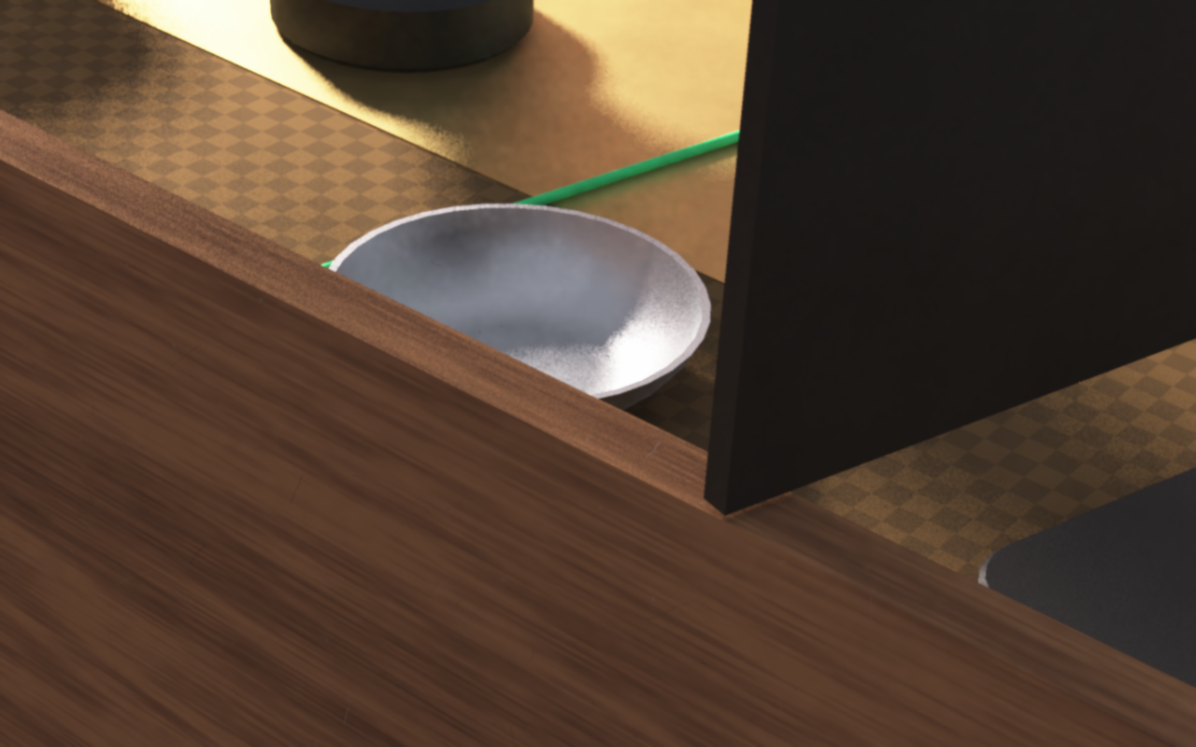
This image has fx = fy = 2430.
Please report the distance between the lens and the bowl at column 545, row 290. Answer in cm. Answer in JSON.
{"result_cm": 90.3}

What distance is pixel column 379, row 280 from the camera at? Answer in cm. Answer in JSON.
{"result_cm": 88.2}

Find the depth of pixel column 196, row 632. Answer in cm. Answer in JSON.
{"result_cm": 71.2}

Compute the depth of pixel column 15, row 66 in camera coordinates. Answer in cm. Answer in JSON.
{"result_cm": 105.7}

